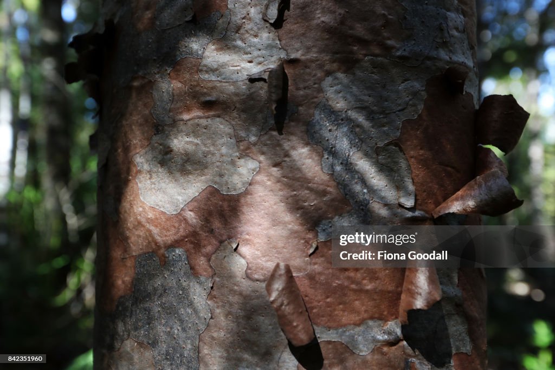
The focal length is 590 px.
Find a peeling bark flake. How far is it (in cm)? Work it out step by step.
Pixel: (483, 189)
Opposite edges: (434, 216), (507, 171)
Apparent span = √((507 - 434)² + (216 - 171)²) = 86 px
True span ≈ 7.8 cm
Depth = focal length · true span / apparent span = 590 · 7.8 / 86 = 53.5 cm
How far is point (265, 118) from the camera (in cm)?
54.0
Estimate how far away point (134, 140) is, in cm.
59.4
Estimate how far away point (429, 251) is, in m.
0.543
